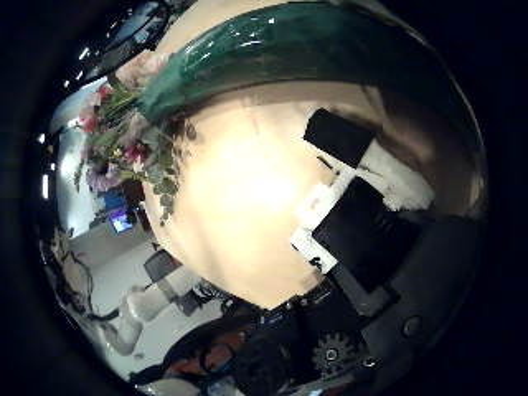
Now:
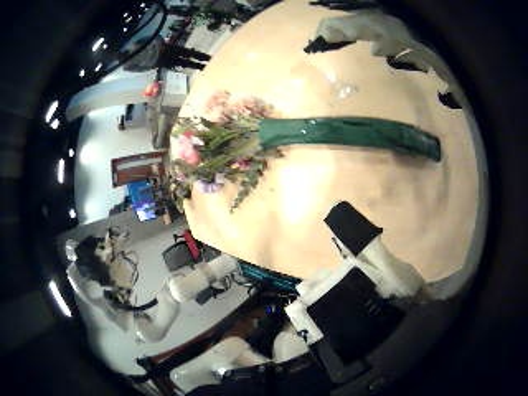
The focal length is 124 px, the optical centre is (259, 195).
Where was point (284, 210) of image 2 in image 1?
[209, 187]
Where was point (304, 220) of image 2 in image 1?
[245, 202]
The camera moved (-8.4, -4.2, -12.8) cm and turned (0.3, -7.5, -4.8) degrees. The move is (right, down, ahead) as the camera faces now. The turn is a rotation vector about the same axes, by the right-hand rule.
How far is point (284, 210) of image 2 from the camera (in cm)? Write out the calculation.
Match in image 1: (209, 187)
Lens distortion: small
Corrected for the turn = (209, 187) rotated by (-0.3, 7.5, 4.8) degrees = (228, 185)
Disparity in x = 228 - 284 = -56 px
Pixels from centre = 228 - 259 = -31 px
Depth = (focal length * move right - pixels from centre * move ahead) / disparity = (124 * (-8.4) - (-31) * (-12.8)) / (-56) = (-1041.6 - 396.8) / (-56) = -1438.4 / (-56) = 25.7 cm
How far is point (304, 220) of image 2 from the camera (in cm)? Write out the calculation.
Match in image 1: (245, 202)
Lens distortion: small
Corrected for the turn = (245, 202) rotated by (-0.3, 7.5, 4.8) degrees = (261, 202)
Disparity in x = 261 - 304 = -43 px
Pixels from centre = 261 - 259 = 2 px
Depth = (focal length * move right - pixels from centre * move ahead) / disparity = (124 * (-8.4) - 2 * (-12.8)) / (-43) = (-1041.6 - (-25.6)) / (-43) = -1016 / (-43) = 23.6 cm
